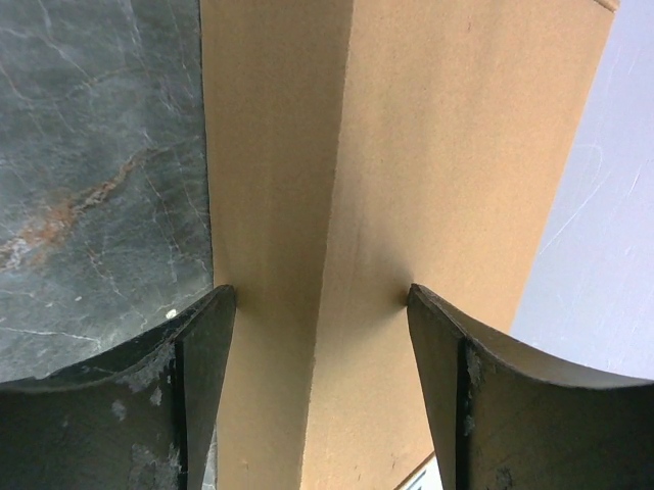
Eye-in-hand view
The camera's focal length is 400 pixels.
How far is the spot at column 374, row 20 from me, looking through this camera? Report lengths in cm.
9

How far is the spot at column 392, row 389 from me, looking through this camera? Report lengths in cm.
16

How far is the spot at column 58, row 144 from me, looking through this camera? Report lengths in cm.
11

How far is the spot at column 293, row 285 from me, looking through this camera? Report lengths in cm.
12

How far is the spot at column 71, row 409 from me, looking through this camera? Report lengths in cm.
5

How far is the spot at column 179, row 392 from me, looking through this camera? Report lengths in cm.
9

